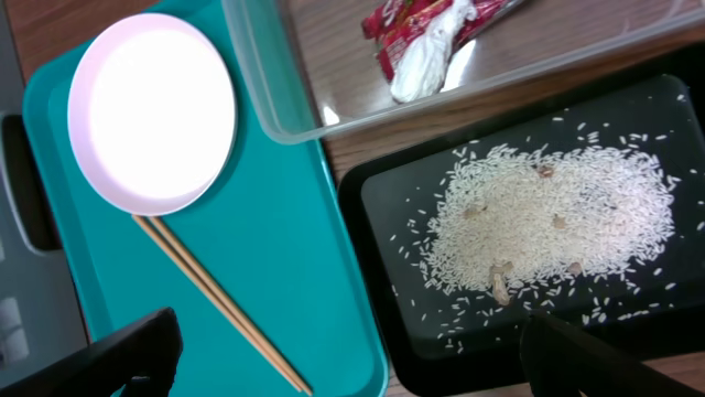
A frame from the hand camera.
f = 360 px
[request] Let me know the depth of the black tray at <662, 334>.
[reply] Roughly 25.5 cm.
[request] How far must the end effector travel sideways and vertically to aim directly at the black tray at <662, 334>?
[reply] Move the gripper 22.5 cm right and 12.5 cm down.
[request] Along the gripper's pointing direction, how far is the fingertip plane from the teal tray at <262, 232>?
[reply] 22.1 cm.
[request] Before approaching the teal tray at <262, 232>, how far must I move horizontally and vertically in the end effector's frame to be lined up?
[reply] The in-plane displacement from the gripper axis to the teal tray at <262, 232> amounts to 8.3 cm left and 9.9 cm down.
